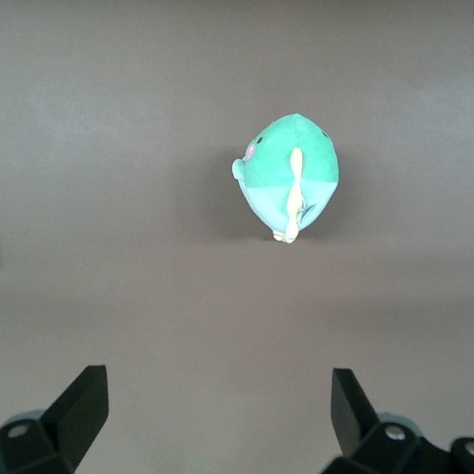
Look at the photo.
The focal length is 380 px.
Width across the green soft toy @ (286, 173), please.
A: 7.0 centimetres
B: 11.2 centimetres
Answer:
B
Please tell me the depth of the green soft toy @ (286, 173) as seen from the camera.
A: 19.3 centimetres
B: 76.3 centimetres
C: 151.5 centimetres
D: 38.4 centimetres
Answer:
D
